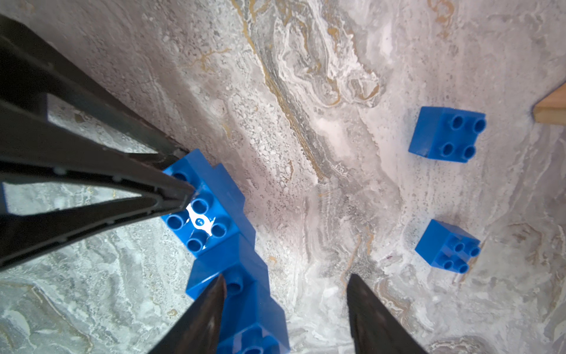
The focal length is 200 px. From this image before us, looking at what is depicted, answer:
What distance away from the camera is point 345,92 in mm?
135

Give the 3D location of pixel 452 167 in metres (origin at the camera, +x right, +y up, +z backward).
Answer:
(0.137, 0.004, -0.160)

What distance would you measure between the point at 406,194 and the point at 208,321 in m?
0.161

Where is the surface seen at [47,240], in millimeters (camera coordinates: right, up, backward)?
(-88, -24, -74)

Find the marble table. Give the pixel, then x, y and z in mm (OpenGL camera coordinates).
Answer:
(305, 92), at (15, 50, -132)

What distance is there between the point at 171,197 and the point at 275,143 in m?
0.072

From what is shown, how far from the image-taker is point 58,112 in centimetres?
12.1

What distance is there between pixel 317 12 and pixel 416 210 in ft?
0.524

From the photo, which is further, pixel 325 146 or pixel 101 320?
pixel 101 320

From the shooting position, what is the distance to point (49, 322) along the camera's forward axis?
16.7 centimetres

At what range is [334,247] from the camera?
0.173m

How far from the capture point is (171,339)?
0.206 feet

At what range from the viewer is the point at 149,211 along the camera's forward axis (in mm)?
94

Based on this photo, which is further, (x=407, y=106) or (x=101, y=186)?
(x=407, y=106)

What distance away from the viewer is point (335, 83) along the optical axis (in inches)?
5.20

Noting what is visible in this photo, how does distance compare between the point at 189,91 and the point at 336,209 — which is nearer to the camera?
the point at 189,91

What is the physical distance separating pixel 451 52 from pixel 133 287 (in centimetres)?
29.1

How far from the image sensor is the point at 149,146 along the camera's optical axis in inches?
4.12
